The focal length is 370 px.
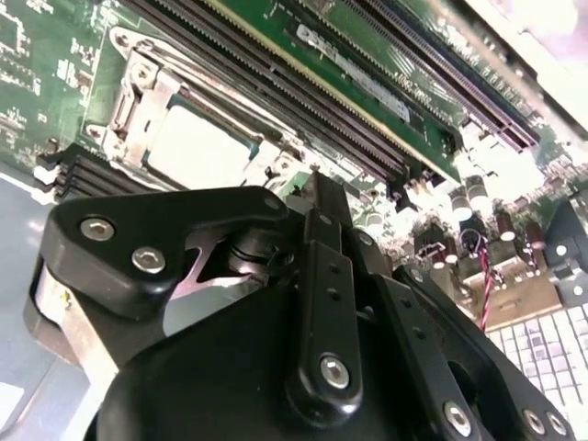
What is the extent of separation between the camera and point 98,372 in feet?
0.219

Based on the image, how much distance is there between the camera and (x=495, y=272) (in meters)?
0.181

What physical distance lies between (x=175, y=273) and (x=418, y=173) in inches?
4.42

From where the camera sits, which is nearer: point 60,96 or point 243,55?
point 243,55

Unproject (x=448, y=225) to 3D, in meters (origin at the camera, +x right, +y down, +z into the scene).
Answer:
(0.079, 0.003, 0.184)

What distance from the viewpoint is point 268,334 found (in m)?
0.073

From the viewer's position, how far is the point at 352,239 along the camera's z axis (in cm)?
11.8

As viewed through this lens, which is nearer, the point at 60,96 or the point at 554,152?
the point at 554,152

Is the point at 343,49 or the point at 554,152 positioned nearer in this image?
the point at 343,49

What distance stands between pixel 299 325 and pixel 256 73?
0.339ft

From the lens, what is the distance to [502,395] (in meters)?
0.080

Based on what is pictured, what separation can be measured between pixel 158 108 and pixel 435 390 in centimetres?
14.3

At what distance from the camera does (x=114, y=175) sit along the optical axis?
0.638 feet

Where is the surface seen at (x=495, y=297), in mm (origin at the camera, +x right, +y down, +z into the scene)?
(105, 41, 188)

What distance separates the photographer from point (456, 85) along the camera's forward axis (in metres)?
0.122

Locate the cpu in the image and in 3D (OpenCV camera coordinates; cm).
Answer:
(197, 148), at (-4.3, -3.2, 16.4)

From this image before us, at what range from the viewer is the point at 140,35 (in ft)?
0.451
